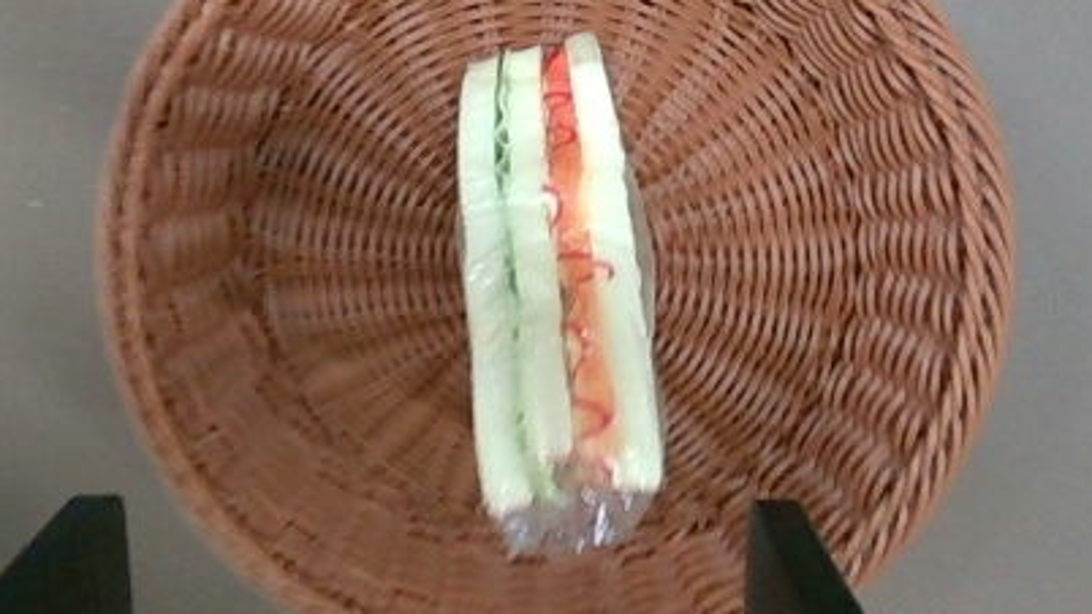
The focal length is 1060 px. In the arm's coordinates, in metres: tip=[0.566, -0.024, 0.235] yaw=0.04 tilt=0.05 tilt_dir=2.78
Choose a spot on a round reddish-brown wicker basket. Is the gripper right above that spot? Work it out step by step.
Round reddish-brown wicker basket: pixel (840, 96)
Where the gripper would land: (500, 296)
Error right in the picture ≈ 0.111 m
Error up in the picture ≈ 0.050 m
Picture right, in the arm's axes = (cos(yaw), sin(yaw)) = (cos(0.04), sin(0.04)) = (0.999, 0.040)
Picture up, in the arm's axes = (-sin(yaw), cos(yaw)) = (-0.040, 0.999)
Move = error right × picture right + error up × picture up = 0.111 × (0.999, 0.040) + 0.050 × (-0.040, 0.999) = (0.109, 0.054) m
Target = tip + move = (0.566, -0.024) + (0.109, 0.054) = (0.675, 0.030) m
Distance to move = √(0.109² + 0.054²) = 0.122 m
Lined up (within 0.02 m)? 0.122 ≥ 0.02, so no
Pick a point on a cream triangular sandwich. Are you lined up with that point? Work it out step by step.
Cream triangular sandwich: pixel (560, 300)
Where the gripper would land: (500, 296)
Error right in the picture ≈ 0.017 m
Error up in the picture ≈ -0.001 m
Picture right, in the arm's axes = (cos(yaw), sin(yaw)) = (cos(0.04), sin(0.04)) = (0.999, 0.040)
Picture up, in the arm's axes = (-sin(yaw), cos(yaw)) = (-0.040, 0.999)
Move = error right × picture right + error up × picture up = 0.017 × (0.999, 0.040) + (-0.001) × (-0.040, 0.999) = (0.017, 0.000) m
Target = tip + move = (0.566, -0.024) + (0.017, 0.000) = (0.583, -0.024) m
Distance to move = √(0.017² + 0.000²) = 0.017 m
Lined up (within 0.02 m)? 0.017 < 0.02, so yes
